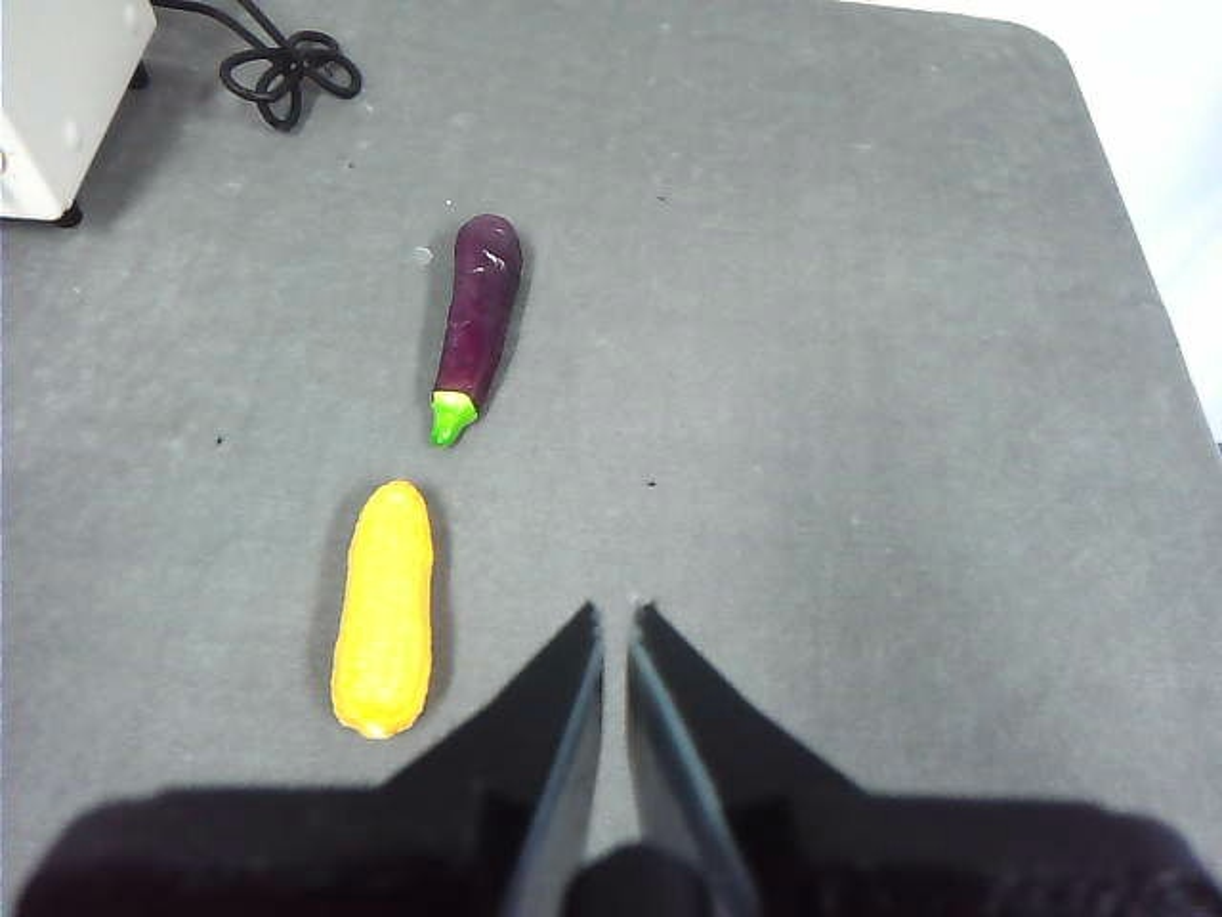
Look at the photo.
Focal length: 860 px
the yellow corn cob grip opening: 1.6 inches
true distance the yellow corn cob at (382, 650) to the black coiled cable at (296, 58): 17.6 inches
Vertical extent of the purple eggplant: 1.6 inches
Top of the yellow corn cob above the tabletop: 1.6 inches
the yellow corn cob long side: 5.1 inches
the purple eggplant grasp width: 1.3 inches
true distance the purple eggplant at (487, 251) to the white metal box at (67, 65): 10.4 inches
